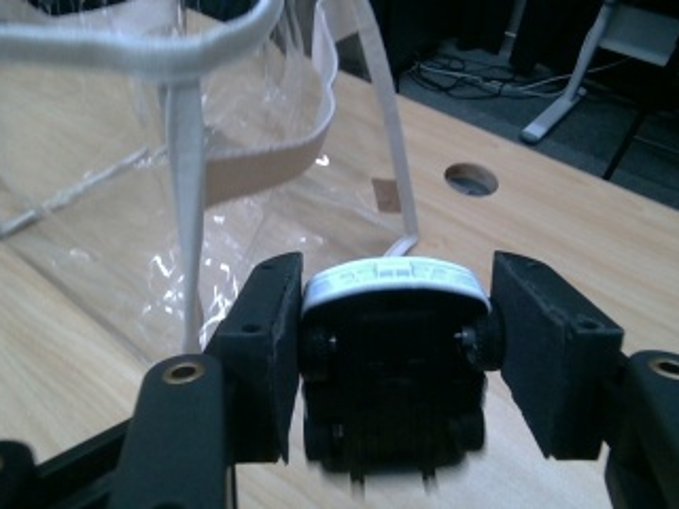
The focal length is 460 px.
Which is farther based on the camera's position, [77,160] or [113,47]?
[77,160]

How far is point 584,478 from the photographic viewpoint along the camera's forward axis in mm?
244

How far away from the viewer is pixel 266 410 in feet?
0.236

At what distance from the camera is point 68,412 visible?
260 mm

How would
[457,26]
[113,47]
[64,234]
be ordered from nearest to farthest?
[113,47]
[64,234]
[457,26]

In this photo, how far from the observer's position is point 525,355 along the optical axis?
8.2 cm

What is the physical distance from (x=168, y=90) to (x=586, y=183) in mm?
408

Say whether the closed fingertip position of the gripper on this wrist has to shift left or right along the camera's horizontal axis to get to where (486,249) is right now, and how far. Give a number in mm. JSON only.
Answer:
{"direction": "right", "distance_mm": 103}

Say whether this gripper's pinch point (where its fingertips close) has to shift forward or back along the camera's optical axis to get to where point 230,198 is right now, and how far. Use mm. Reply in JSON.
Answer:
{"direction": "forward", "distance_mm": 54}

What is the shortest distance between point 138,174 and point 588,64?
181.7 centimetres

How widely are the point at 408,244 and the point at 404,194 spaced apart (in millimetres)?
43

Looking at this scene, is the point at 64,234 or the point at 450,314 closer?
the point at 450,314

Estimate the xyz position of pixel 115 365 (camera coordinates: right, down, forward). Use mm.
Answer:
(-133, 67, 280)

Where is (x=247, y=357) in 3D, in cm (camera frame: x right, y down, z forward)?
(-1.4, 1.6, 7.0)

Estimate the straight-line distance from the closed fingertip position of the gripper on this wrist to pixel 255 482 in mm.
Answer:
178

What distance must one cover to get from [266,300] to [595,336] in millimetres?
53

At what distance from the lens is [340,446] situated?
9.6 cm

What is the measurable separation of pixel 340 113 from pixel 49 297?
0.310m

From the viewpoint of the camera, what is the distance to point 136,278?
324mm

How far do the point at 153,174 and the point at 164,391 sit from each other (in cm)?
37.1

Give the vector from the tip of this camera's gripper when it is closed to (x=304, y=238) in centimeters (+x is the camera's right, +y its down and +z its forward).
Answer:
(-4.0, -1.9, 24.5)

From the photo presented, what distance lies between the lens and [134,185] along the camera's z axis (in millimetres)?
387

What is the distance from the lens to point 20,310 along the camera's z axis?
30.3 cm

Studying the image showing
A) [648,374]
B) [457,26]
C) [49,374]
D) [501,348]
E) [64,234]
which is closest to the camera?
[648,374]

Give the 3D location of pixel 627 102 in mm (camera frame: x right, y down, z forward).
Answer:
(1194, -630, 1854)

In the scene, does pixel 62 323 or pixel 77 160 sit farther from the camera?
pixel 77 160

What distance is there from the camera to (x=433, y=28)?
6.406 ft
